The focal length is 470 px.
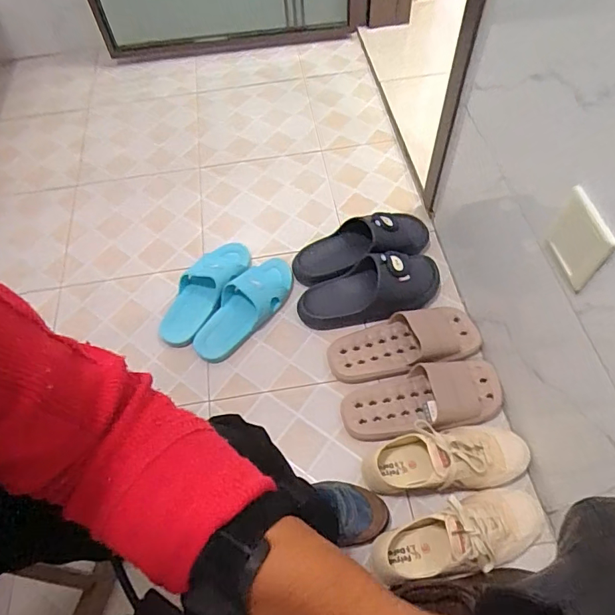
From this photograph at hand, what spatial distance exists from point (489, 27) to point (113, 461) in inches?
28.93

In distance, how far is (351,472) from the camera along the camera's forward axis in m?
0.748

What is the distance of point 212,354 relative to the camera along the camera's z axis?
0.874 metres

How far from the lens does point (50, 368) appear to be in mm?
239

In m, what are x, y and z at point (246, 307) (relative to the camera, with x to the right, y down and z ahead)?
(-0.119, 0.001, 0.913)

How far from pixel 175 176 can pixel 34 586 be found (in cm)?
90.5

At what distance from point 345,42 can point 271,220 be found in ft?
2.390

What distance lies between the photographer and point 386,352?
847 mm

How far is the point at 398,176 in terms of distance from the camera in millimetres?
1090

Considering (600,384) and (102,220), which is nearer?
(600,384)

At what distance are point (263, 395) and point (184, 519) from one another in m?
0.588

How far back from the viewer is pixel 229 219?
1088mm

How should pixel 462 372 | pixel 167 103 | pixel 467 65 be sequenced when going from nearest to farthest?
pixel 467 65 → pixel 462 372 → pixel 167 103

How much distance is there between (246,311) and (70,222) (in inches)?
21.27

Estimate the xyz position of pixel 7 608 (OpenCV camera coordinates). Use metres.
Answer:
(-0.447, 0.449, 0.693)

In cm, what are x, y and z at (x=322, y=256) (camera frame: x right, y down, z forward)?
(3.1, -10.6, 95.5)

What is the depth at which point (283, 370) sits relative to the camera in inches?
33.77

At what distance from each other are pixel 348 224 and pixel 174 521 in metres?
0.760

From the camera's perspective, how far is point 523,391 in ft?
2.604

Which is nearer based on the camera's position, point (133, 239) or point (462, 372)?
point (462, 372)

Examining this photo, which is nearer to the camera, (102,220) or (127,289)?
(127,289)

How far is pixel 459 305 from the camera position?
2.980 feet

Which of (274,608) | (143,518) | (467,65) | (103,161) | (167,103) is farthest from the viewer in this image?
(167,103)
